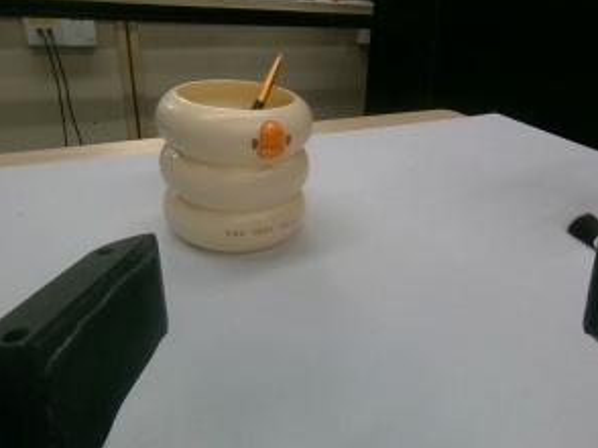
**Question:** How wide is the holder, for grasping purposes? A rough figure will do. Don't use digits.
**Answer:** Ninety-four millimetres

